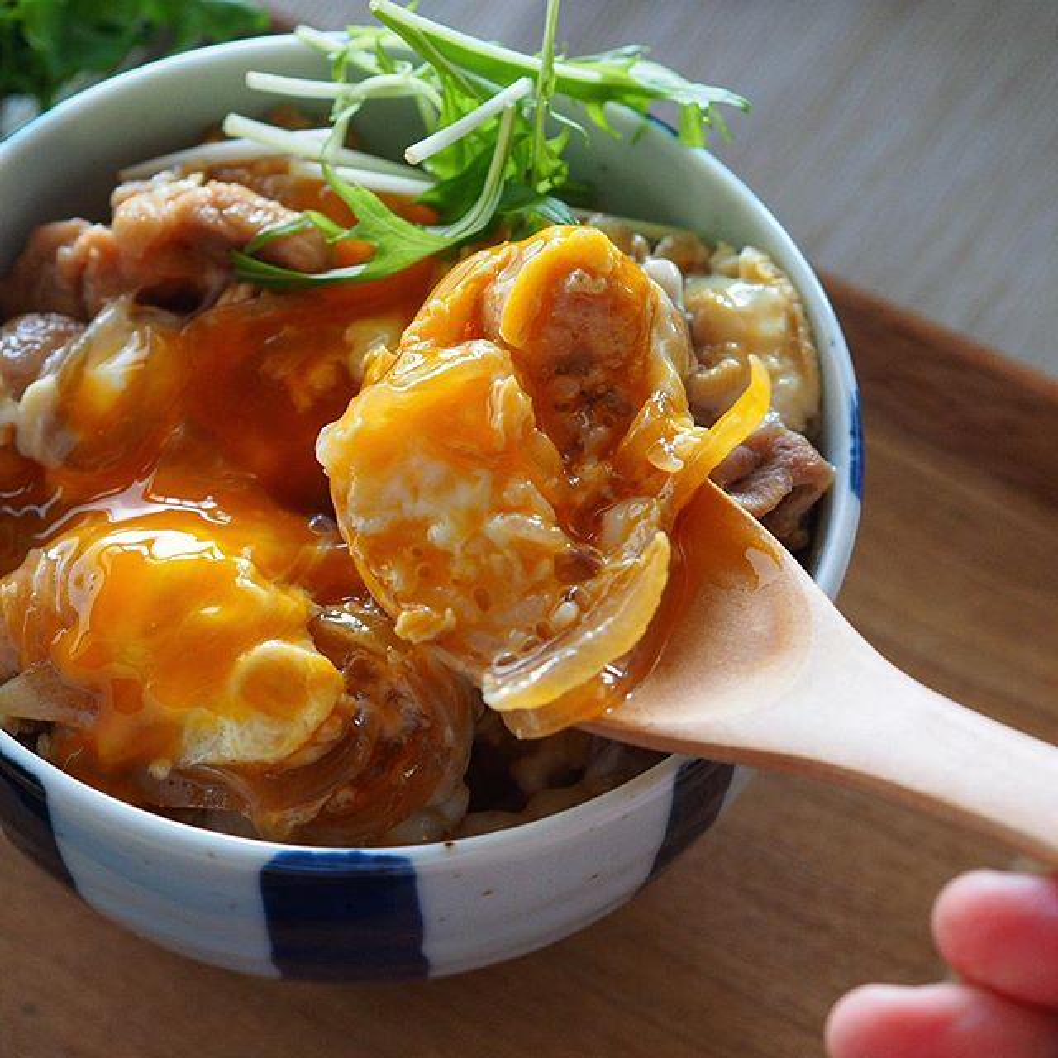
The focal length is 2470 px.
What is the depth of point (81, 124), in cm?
39.7
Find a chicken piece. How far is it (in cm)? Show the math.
Position in the image: (526, 465)
Edge pixels: (486, 700), (582, 230)
Apparent size = √((582 - 486)² + (700 - 230)²) = 480 px
Actual size ≈ 6.3 cm
Distance = focal length · actual size / apparent size = 2470 · 6.3 / 480 = 32.4 cm
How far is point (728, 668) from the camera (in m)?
0.325
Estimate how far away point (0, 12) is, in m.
0.458
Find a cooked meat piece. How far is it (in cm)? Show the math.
Position in the image: (200, 233)
Edge pixels: (114, 230), (321, 237)
Apparent size = √((321 - 114)² + (237 - 230)²) = 207 px
Actual size ≈ 3.2 cm
Distance = focal length · actual size / apparent size = 2470 · 3.2 / 207 = 38.2 cm
